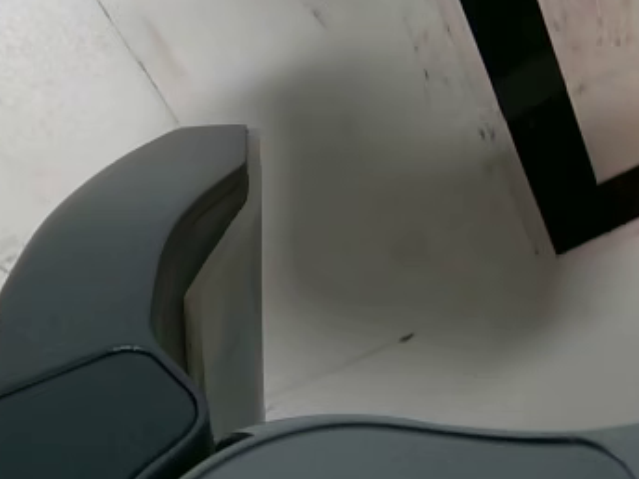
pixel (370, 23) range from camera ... 18.7 centimeters
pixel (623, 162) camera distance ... 21.8 centimeters
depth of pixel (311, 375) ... 24.1 centimeters
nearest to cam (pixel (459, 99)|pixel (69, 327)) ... pixel (69, 327)
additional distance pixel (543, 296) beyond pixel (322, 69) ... 4.7 centimeters
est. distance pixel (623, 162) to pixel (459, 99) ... 5.4 centimeters
